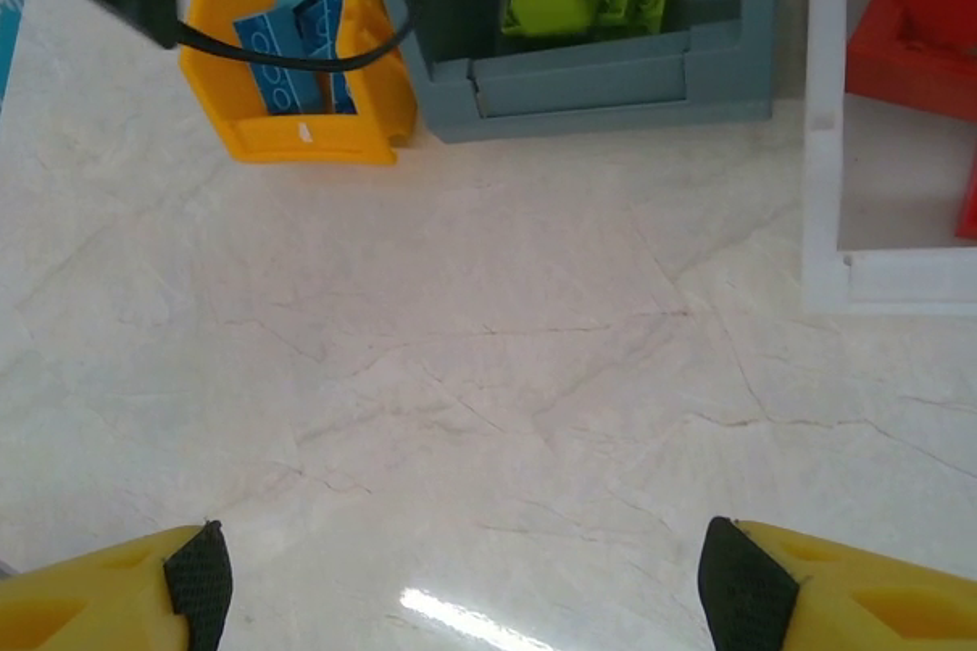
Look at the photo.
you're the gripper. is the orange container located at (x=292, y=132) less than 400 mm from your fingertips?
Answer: Yes
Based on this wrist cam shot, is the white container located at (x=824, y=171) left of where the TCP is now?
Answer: No
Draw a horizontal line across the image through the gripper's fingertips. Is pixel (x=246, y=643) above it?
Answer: No
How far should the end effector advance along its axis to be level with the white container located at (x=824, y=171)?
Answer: 134 mm
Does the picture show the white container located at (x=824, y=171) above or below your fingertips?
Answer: Above
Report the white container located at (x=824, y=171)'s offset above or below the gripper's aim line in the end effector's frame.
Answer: Up by 26 mm
